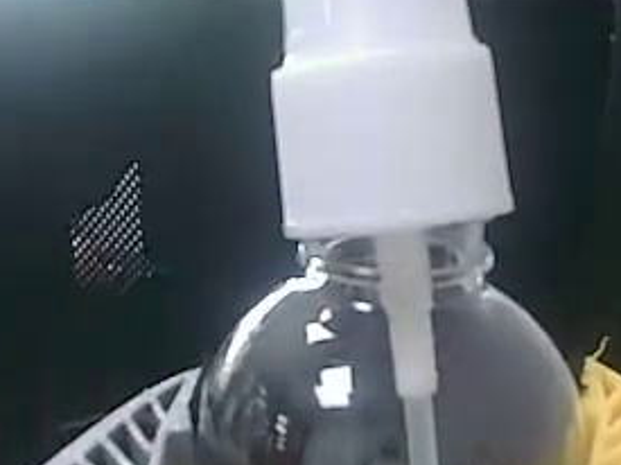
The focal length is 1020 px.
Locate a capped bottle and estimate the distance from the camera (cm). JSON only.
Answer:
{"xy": [333, 405], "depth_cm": 10.5}

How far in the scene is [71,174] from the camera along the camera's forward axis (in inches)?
20.96

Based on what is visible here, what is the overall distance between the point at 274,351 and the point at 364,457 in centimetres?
1.5

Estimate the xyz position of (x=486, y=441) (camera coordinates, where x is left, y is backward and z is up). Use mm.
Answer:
(-18, -104, -21)

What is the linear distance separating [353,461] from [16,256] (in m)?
0.492

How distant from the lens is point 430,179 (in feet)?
0.340

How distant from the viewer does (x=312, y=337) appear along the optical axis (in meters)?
0.108

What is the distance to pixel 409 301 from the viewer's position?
104 mm

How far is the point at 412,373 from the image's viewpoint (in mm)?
103

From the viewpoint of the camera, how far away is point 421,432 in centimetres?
10.3

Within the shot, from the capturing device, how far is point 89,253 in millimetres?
554

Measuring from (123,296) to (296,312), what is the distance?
1.511 feet

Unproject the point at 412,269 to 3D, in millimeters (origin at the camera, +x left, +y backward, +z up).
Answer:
(-10, -104, -4)

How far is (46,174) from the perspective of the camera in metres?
0.535
